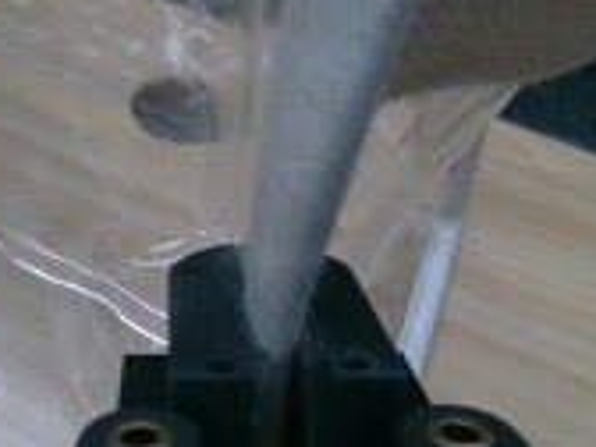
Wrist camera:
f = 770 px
Find the real distance, not the image one, between the spot at (431, 239) and the spot at (26, 413). Roughly is fine.
=> 7 inches
Tell me the distance between the camera and the spot at (164, 441). Roughly is fine.
=> 3 inches
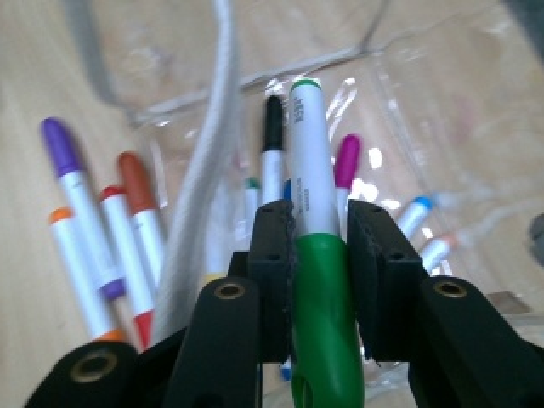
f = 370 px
Find the real distance, not the image one, between the spot at (327, 41) and the spot at (417, 362). Roughly is fine.
=> 12 inches
Tell me the distance between the camera and the spot at (327, 41). Roughly is fine.
=> 12 inches
